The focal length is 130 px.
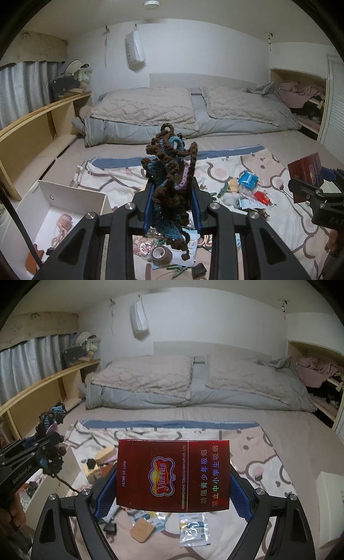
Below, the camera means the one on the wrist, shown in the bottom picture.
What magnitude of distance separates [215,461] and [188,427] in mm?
455

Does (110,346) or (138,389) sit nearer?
(138,389)

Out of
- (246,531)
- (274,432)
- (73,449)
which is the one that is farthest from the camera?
(274,432)

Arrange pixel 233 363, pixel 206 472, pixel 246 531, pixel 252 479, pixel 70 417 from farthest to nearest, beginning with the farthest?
pixel 233 363
pixel 70 417
pixel 252 479
pixel 206 472
pixel 246 531

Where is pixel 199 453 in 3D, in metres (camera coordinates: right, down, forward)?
(0.020, 0.018, 0.096)

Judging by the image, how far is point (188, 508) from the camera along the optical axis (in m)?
0.084

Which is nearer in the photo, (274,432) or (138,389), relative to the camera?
(274,432)

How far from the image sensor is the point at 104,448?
470mm

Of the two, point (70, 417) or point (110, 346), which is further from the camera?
point (110, 346)

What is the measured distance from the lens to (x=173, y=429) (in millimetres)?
540

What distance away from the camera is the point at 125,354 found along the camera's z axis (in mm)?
1043

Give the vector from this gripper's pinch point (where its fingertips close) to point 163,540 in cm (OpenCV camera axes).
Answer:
(-2.3, 20.8, 8.5)

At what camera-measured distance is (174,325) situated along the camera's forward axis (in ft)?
2.893

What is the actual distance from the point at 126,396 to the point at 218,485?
806mm

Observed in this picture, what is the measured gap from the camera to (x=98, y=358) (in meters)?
1.024

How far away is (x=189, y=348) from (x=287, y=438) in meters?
0.990

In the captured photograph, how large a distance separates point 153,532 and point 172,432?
1.227 ft

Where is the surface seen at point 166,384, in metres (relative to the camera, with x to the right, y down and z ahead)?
(-0.038, -0.269, 0.791)

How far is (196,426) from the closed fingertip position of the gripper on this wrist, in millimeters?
437

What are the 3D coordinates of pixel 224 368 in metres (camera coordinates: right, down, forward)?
(0.351, -0.414, 0.805)

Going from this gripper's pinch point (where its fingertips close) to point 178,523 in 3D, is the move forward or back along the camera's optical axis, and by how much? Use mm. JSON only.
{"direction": "forward", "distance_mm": 123}

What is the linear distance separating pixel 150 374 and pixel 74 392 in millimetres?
725

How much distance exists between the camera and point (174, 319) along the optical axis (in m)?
0.849

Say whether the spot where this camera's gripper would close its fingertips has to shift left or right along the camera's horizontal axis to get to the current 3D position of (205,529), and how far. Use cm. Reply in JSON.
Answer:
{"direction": "right", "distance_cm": 7.2}

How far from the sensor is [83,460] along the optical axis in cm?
41.8

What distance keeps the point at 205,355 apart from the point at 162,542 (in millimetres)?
1205

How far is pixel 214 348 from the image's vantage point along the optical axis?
962mm
